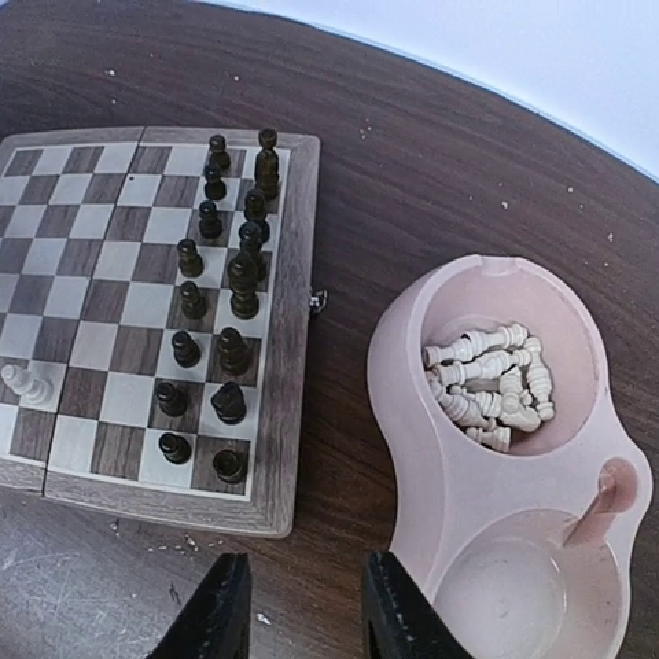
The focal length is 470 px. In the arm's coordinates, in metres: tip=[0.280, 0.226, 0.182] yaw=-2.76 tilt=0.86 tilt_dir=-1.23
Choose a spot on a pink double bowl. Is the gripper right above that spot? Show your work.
Pink double bowl: at (402, 412)
Going straight down, the gripper lands at: (294, 549)
Error right in the image ≈ 0.062 m
Error up in the image ≈ 0.073 m
Image right, in the arm's axes = (cos(yaw), sin(yaw)) = (cos(-2.76), sin(-2.76)) = (-0.928, -0.372)
Image up, in the arm's axes = (-sin(yaw), cos(yaw)) = (0.372, -0.928)
Move = error right × image right + error up × image up = 0.062 × (-0.928, -0.372) + 0.073 × (0.372, -0.928) = (-0.030, -0.091) m
Target = tip + move = (0.280, 0.226) + (-0.030, -0.091) = (0.250, 0.135) m
Distance to move = √((-0.030)² + (-0.091)²) = 0.096 m
Lined up (within 0.02 m)? 0.096 ≥ 0.02, so no
